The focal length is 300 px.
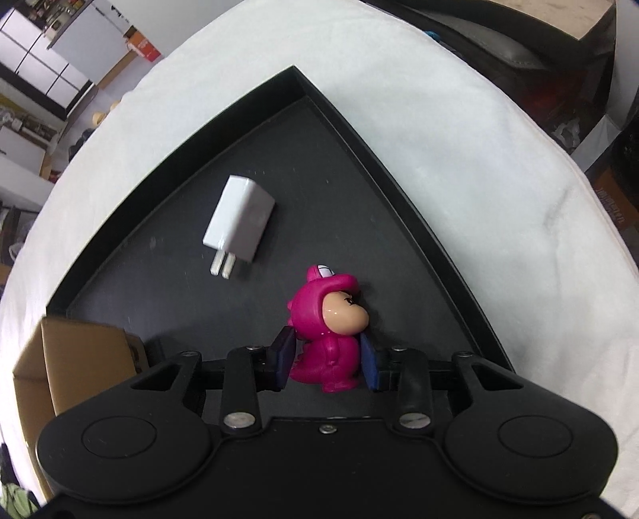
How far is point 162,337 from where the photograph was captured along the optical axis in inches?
8.20

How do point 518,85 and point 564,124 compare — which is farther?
point 564,124

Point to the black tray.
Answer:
(399, 208)

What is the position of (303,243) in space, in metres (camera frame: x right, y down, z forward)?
(-0.016, -0.014, 0.189)

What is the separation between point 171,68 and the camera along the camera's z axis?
0.335 meters

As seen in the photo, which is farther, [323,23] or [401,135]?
[323,23]

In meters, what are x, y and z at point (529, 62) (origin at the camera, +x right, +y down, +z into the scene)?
(0.194, -0.198, 0.189)

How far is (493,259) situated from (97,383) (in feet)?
0.830

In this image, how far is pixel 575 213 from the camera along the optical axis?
135mm

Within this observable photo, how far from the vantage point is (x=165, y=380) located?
7.7cm

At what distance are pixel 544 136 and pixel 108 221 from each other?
36.8 cm

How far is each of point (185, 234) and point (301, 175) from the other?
4.20 inches

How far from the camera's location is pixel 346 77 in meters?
0.213

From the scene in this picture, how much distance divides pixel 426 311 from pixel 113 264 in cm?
29.2

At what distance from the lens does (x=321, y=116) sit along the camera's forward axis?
0.209m

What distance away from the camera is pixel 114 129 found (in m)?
0.349

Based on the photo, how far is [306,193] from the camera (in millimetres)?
197

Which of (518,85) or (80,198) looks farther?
(80,198)
